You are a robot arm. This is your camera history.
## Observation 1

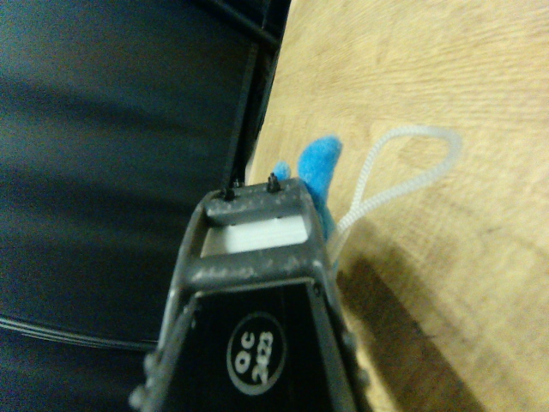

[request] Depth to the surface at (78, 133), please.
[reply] Maybe 46.8cm.
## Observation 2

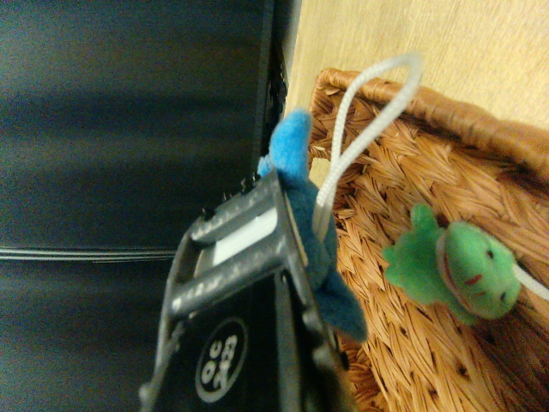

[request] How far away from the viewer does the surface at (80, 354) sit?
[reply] That's 56.9cm.
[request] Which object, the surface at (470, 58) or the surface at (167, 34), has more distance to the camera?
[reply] the surface at (167, 34)
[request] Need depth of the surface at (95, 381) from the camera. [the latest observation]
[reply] 56.9cm from the camera.
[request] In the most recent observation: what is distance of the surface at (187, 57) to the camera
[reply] Estimated at 44.9cm.
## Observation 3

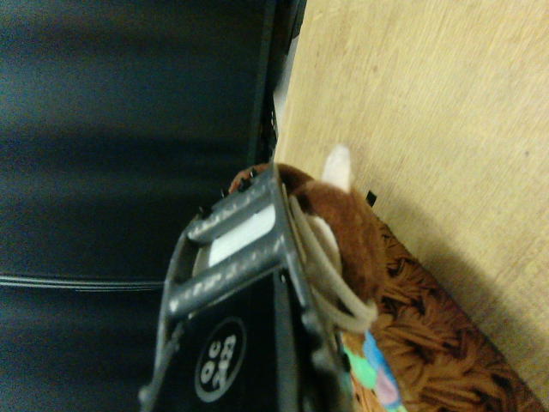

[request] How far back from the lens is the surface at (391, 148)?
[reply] Approximately 21.4cm.
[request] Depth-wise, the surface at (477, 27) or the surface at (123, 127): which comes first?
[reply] The surface at (477, 27) is nearer the lens.
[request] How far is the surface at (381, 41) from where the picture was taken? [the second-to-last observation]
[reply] Looks like 22.4cm.
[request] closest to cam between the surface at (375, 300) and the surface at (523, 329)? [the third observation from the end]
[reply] The surface at (523, 329), it seems.
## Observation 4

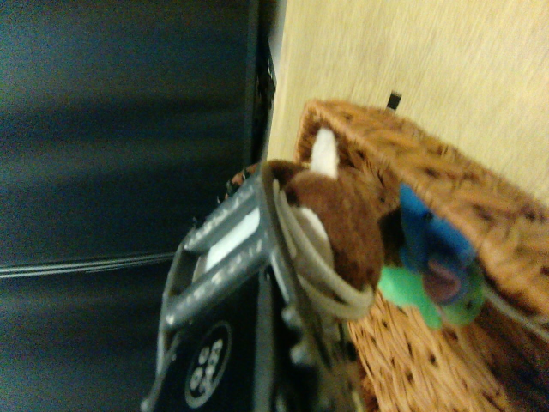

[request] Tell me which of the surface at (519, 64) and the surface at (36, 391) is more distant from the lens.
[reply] I'd go with the surface at (36, 391).
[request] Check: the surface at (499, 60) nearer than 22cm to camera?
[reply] Yep
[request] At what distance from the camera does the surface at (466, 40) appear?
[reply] It's 14.6cm away.
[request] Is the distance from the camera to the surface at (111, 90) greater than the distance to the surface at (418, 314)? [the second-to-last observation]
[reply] Yep
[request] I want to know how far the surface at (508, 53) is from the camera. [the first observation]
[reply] About 9.2cm from the camera.
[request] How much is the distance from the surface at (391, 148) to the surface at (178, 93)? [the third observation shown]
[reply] About 38.6cm.
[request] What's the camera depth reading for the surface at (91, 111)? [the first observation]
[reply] Approximately 46.5cm.
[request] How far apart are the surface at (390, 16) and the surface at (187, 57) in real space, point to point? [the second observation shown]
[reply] It's about 35.3cm.
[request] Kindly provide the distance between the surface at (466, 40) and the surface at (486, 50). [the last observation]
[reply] Estimated: 1.6cm.
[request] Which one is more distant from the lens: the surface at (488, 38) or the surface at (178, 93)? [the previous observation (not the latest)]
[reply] The surface at (178, 93) is the more distant one.
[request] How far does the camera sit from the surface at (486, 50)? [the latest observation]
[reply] About 13.5cm.
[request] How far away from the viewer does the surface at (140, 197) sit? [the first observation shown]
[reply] Its depth is about 51.8cm.
